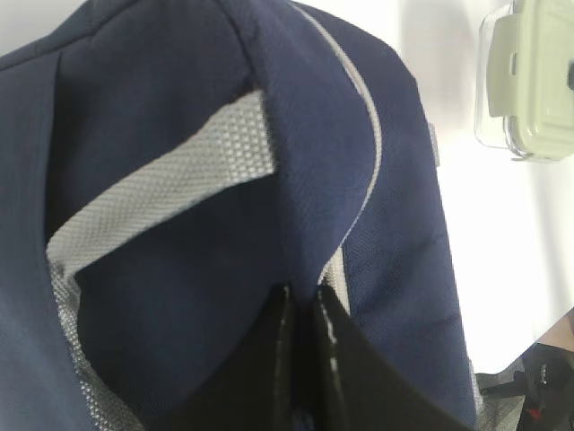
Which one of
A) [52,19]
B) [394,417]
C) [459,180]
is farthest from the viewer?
[459,180]

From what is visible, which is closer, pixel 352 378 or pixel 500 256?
pixel 352 378

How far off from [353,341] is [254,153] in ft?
0.14

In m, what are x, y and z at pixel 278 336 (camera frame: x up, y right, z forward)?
(-0.027, -0.002, 0.089)

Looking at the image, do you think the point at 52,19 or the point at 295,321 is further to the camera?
the point at 52,19

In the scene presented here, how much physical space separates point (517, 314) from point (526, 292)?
2.6 cm

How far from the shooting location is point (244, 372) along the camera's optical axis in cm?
7.7

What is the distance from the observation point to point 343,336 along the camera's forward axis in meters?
0.09

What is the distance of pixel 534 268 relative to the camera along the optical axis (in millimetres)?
456

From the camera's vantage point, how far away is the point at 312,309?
0.10 metres

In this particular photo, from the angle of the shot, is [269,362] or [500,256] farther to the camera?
[500,256]

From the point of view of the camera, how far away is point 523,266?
44.7cm

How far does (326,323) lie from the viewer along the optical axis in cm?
9.3

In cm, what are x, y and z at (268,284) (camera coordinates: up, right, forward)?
(-2.1, -0.5, 11.1)

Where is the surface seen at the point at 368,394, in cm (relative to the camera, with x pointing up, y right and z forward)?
(-3.1, 1.3, 7.0)

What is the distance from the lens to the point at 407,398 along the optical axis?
0.226 feet

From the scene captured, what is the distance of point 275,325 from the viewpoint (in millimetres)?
93

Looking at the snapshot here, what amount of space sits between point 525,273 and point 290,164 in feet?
1.44

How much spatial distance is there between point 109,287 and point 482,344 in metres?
0.39

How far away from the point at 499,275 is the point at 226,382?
1.359ft

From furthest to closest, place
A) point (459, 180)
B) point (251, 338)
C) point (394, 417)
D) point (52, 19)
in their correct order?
point (459, 180), point (52, 19), point (251, 338), point (394, 417)

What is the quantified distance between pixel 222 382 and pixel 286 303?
0.03 meters

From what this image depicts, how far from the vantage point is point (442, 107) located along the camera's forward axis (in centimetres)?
37.2
